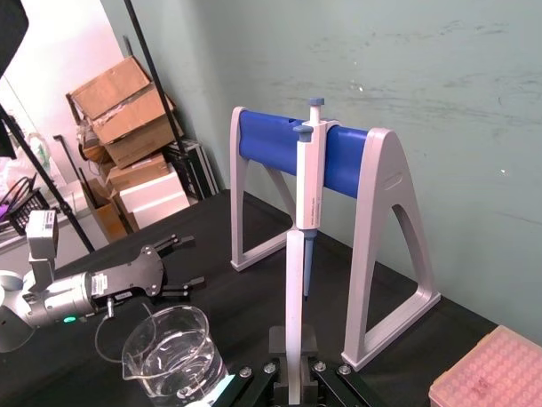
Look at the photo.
Is the point at x=36, y=268 further back in the scene than the point at x=147, y=236?
No.

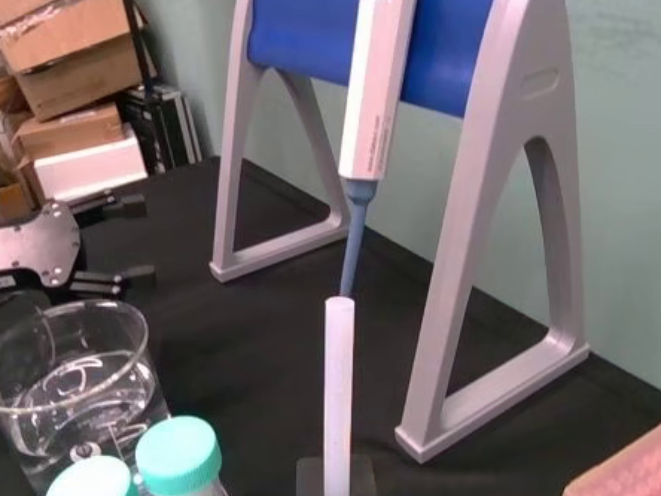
Is the point at x=168, y=6 further back in the scene than the point at x=426, y=146?
Yes.

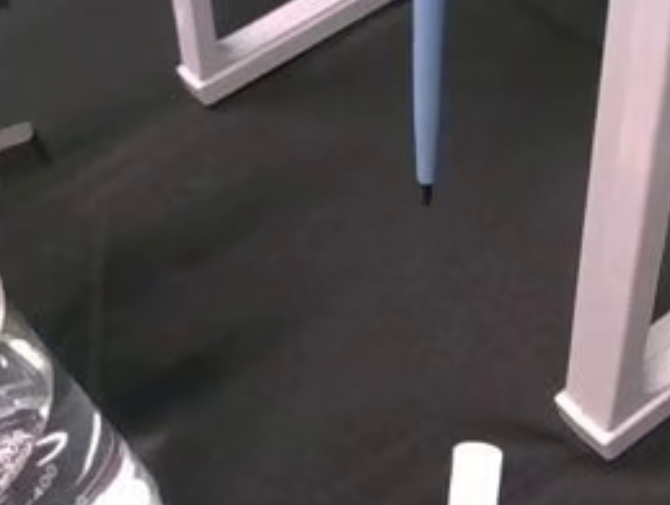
Is the point at x=84, y=154 further back in the scene than the point at x=97, y=16?
No.

